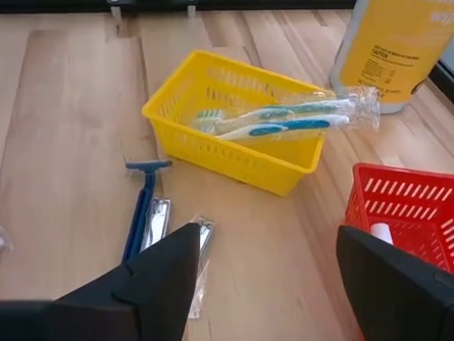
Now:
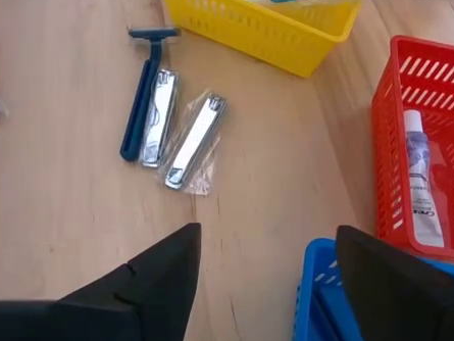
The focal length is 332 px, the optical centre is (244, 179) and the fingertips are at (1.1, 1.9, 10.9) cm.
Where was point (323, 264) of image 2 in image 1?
out of view
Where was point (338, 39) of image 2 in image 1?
[308, 170]
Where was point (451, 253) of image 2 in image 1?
out of view
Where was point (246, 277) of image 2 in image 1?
out of view
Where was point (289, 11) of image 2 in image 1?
[264, 146]
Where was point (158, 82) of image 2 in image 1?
[152, 210]
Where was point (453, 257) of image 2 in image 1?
out of view
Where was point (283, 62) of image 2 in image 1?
[263, 184]
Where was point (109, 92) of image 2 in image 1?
[107, 220]
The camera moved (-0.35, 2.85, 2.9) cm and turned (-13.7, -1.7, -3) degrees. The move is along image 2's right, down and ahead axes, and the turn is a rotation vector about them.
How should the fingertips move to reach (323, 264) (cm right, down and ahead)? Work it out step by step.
Same point in image 1: out of view, so can't triangulate
Depth by eye ~ 17.9 cm
Right of the camera = (x - centre x) * depth / focal length = (323 - 244) * 17.9 / 332 = 4.3 cm
Down from the camera = (y - centre y) * depth / focal length = (264 - 179) * 17.9 / 332 = 4.6 cm
Offset = (right, down, depth) - fingertips = (4.3, 4.6, 17.9) - (1.1, 1.9, 10.9) = (3.2, 2.7, 7.0) cm
Between the fingers? no
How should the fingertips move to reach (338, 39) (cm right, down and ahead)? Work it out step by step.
Same point in image 1: (308, 170)
Lens distortion: small
Corrected for the turn = (308, 170) rotated by (13.7, 1.7, 3) degrees = (323, 92)
Disparity in y = 92 - 39 = 53 px
Pixels from centre = 92 - 179 = -87 px
Depth = (focal length * move down - pixels from centre * move ahead) / disparity = (332 * 2.85 - (-87) * 2.9) / 53 = (946.2 - (-252.3)) / 53 = 1198.5 / 53 = 22.6 cm
Right of the camera = (x - centre x) * depth / focal length = (338 - 244) * 22.6 / 332 = 6.4 cm
Down from the camera = (y - centre y) * depth / focal length = (39 - 179) * 22.6 / 332 = -9.5 cm
Offset = (right, down, depth) - fingertips = (6.4, -9.5, 22.6) - (1.1, 1.9, 10.9) = (5.3, -11.4, 11.7) cm
Between the fingers? no
